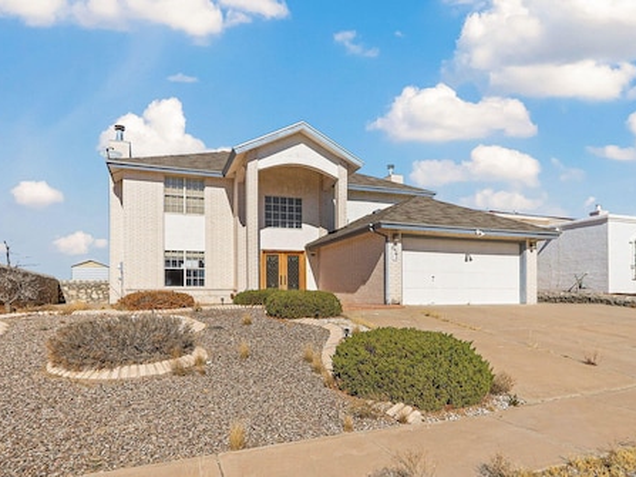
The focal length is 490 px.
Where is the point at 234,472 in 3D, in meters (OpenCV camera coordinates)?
(-0.71, 2.00, 4.21)

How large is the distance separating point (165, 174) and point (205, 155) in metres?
3.33

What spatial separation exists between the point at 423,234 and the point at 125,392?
42.6ft

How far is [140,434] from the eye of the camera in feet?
16.7

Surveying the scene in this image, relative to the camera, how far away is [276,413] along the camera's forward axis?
572 cm

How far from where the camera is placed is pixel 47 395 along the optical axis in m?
6.28

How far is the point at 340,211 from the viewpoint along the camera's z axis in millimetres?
21461

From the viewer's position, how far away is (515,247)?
1920cm

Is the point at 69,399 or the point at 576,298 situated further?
the point at 576,298

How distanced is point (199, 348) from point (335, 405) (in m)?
3.41

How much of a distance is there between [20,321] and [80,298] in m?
12.3

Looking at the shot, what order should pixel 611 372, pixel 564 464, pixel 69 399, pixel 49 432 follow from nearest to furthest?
pixel 564 464 → pixel 49 432 → pixel 69 399 → pixel 611 372

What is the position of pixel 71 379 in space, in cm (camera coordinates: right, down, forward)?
(-341, 196, 695)

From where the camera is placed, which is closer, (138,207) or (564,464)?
(564,464)

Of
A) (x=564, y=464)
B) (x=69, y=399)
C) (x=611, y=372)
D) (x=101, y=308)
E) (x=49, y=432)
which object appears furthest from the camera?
(x=101, y=308)

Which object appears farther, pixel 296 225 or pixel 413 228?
pixel 296 225

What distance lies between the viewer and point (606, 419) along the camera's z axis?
216 inches

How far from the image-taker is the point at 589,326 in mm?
12491

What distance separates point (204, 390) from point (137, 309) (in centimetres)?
908

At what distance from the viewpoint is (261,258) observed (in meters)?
21.8

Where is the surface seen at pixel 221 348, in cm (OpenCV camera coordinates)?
(-172, 196, 882)

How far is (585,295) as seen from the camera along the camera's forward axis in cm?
1997

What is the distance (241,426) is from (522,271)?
1674 cm
